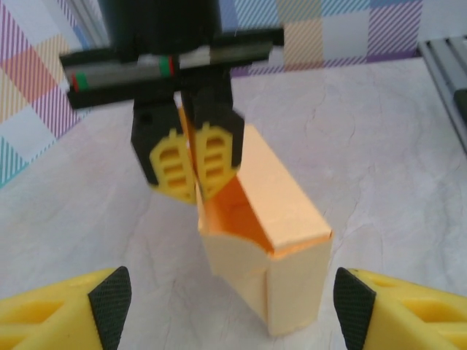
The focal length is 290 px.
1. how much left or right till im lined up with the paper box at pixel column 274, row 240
Right by 1.0 in
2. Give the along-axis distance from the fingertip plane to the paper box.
Roughly 2.3 in
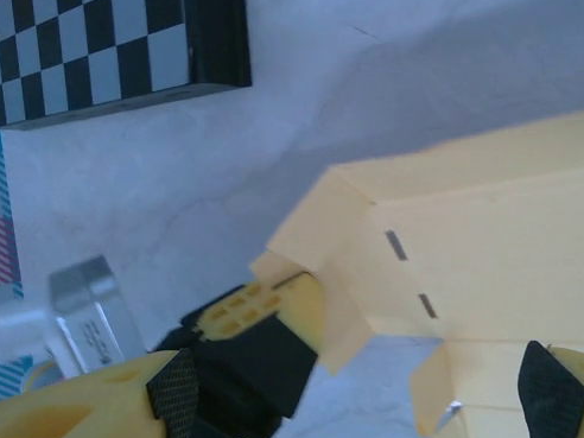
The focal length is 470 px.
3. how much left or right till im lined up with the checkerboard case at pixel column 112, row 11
Left by 7.2 in
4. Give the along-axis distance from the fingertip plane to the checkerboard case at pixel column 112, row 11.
Roughly 12.1 in
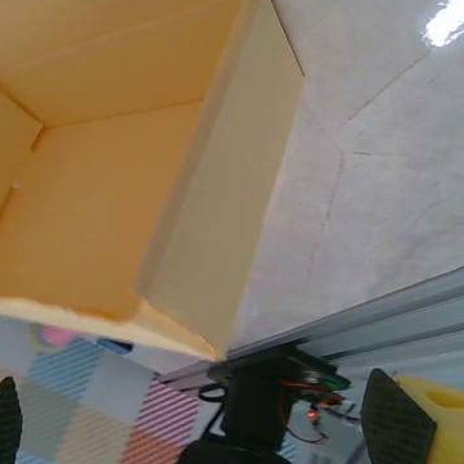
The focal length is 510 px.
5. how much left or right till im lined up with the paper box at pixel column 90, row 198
Left by 1.6 in
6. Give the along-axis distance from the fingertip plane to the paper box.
Roughly 5.1 in
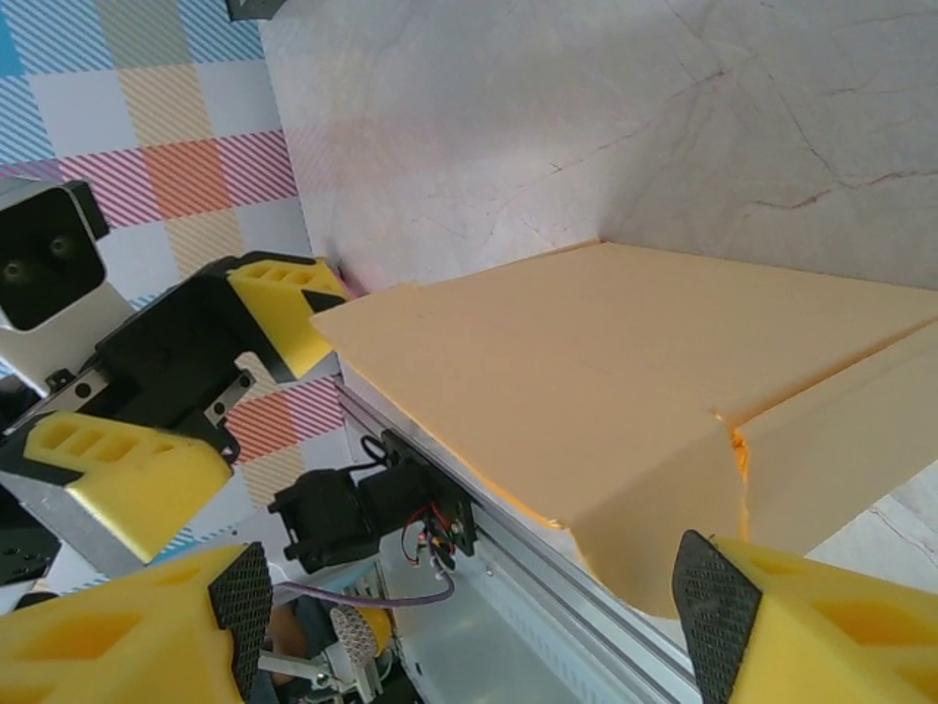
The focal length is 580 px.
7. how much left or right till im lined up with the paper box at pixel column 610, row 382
Right by 1.3 in
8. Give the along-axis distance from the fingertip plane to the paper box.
Roughly 1.9 in
